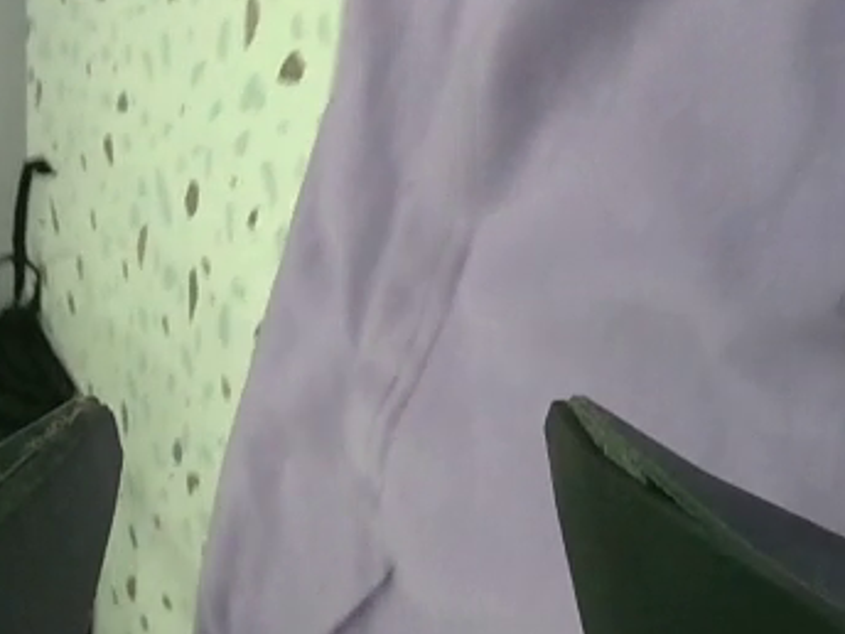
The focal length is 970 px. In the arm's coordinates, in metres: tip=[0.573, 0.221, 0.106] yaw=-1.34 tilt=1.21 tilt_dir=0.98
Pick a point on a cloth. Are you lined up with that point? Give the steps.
Cloth: at (708, 138)
Going straight down, the gripper lands at: (723, 359)
Error right in the picture ≈ -0.004 m
Error up in the picture ≈ 0.043 m
Picture right, in the arm's axes = (cos(yaw), sin(yaw)) = (cos(-1.34), sin(-1.34)) = (0.229, -0.973)
Picture up, in the arm's axes = (-sin(yaw), cos(yaw)) = (0.973, 0.229)
Move = error right × picture right + error up × picture up = -0.004 × (0.229, -0.973) + 0.043 × (0.973, 0.229) = (0.041, 0.014) m
Goal = tip + move = (0.573, 0.221) + (0.041, 0.014) = (0.614, 0.235) m
Length of the move = √(0.041² + 0.014²) = 0.043 m
Lined up (within 0.02 m)? 0.043 ≥ 0.02, so no
